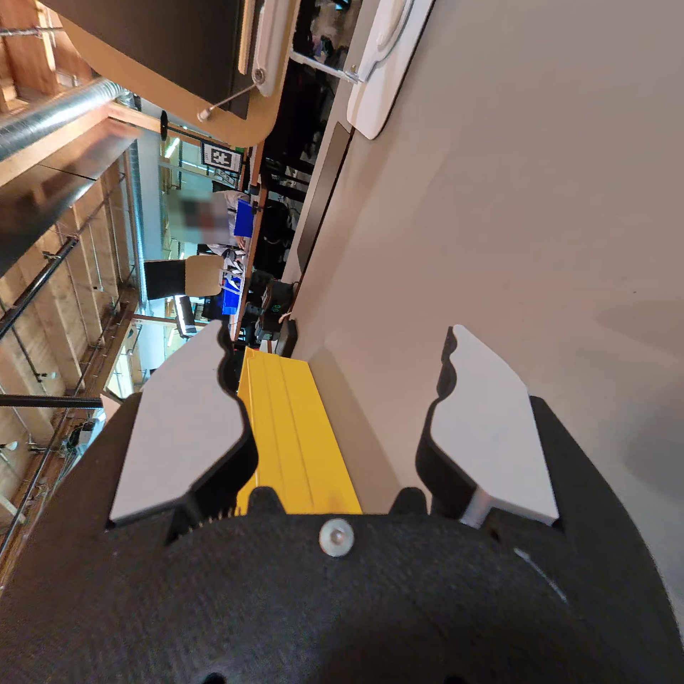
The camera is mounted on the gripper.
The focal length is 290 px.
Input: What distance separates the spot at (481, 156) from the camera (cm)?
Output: 19.8
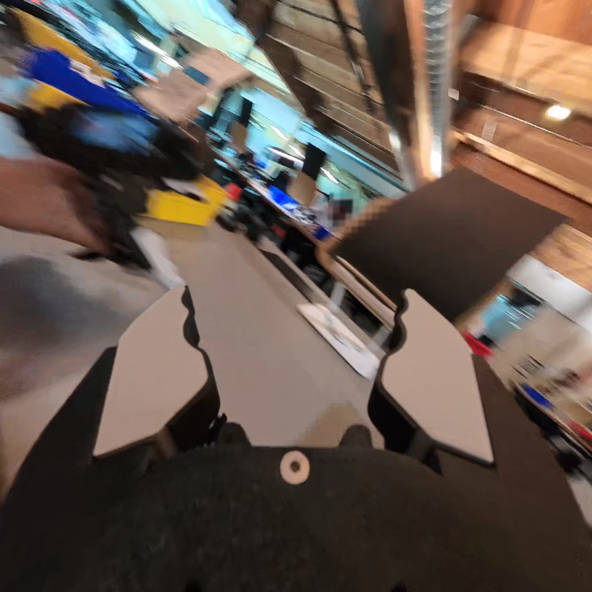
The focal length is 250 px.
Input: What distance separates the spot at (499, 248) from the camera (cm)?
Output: 49.4
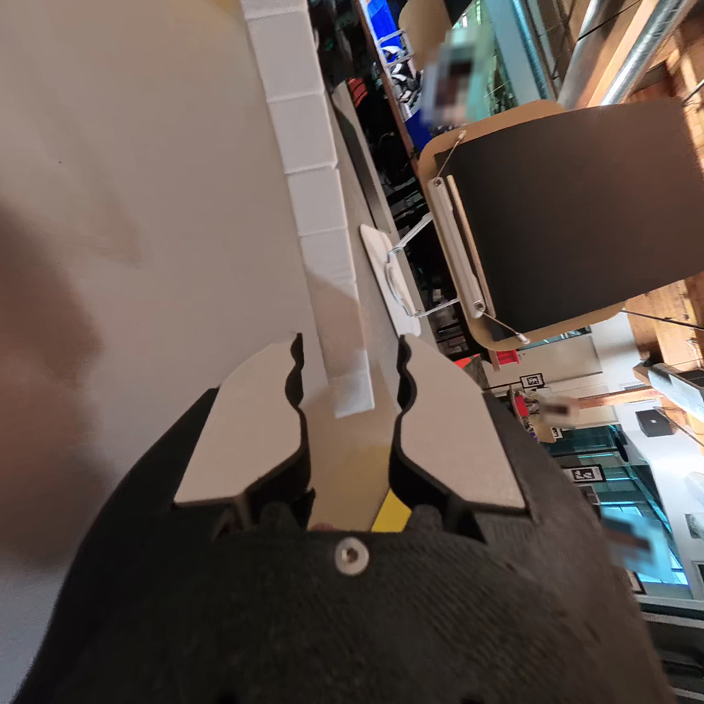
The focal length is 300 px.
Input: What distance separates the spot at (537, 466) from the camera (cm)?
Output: 7.1
